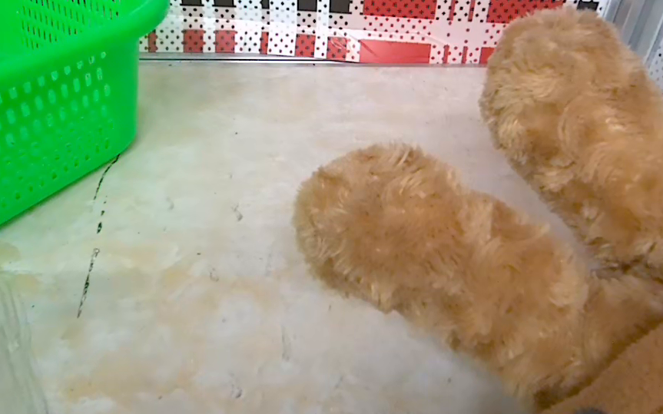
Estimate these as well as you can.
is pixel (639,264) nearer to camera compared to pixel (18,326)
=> yep
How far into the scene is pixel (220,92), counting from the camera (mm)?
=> approximately 417 millimetres
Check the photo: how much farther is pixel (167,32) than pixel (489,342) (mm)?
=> approximately 287 millimetres
